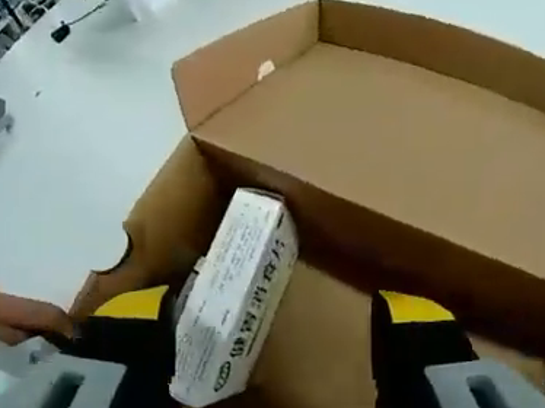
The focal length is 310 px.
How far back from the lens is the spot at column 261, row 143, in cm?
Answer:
17.5
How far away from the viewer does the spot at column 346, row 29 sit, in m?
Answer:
0.232
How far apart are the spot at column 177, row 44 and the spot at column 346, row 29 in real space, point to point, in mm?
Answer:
301
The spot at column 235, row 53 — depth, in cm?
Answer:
18.9
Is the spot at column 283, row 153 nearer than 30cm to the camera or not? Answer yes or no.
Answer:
Yes
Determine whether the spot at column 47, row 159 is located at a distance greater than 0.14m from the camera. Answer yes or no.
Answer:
Yes
